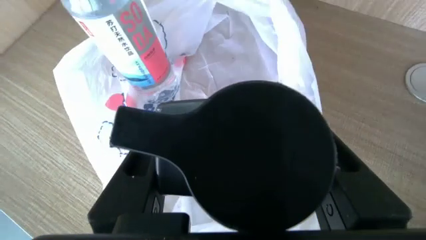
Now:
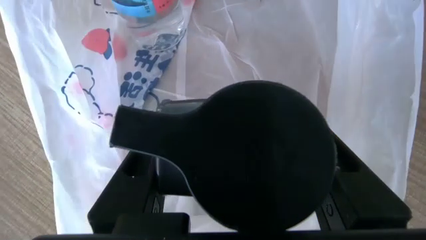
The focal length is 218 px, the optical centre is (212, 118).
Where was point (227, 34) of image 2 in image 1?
[209, 86]
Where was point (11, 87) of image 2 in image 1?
[55, 140]
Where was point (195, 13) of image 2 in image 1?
[185, 73]
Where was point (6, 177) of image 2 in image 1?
[55, 207]
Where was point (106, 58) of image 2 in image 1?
hidden
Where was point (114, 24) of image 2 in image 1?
[127, 90]
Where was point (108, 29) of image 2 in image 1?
[122, 93]
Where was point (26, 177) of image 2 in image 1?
[69, 206]
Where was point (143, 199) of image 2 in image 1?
on the gripper
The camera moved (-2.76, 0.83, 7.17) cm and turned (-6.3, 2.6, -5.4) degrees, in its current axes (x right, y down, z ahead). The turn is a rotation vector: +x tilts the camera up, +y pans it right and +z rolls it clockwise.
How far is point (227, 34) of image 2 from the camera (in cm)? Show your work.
Same point in image 1: (209, 86)
Lens distortion: small
Corrected for the turn = (209, 86) rotated by (6.3, -2.6, 5.4) degrees = (203, 60)
Parallax in y = 60 - 34 = 26 px
Pixels from centre = 60 - 118 = -58 px
Depth = (focal length * move down - pixels from centre * move ahead) / parallax = (218 * 0.83 - (-58) * 7.17) / 26 = (180.94 - (-415.86)) / 26 = 596.8 / 26 = 23.0 cm
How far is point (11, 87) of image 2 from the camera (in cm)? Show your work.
Same point in image 1: (55, 140)
Lens distortion: small
Corrected for the turn = (55, 140) rotated by (6.3, -2.6, 5.4) degrees = (39, 101)
Parallax in x = 39 - 11 = 28 px
Pixels from centre = 39 - 212 = -173 px
Depth = (focal length * move right - pixels from centre * move ahead) / parallax = (218 * (-2.76) - (-173) * 7.17) / 28 = (-601.68 - (-1240.41)) / 28 = 638.73 / 28 = 22.8 cm
